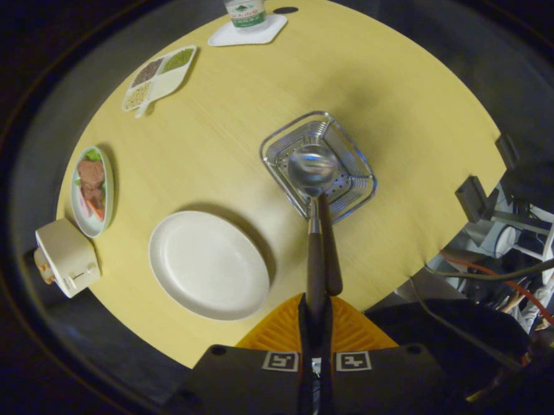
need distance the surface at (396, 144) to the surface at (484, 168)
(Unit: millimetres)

~203 millimetres.

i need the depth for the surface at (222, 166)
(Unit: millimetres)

~277 millimetres.

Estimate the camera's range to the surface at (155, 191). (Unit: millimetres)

~296 millimetres.

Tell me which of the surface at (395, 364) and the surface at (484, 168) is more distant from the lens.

The surface at (484, 168).

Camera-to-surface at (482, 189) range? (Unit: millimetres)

~206 millimetres.

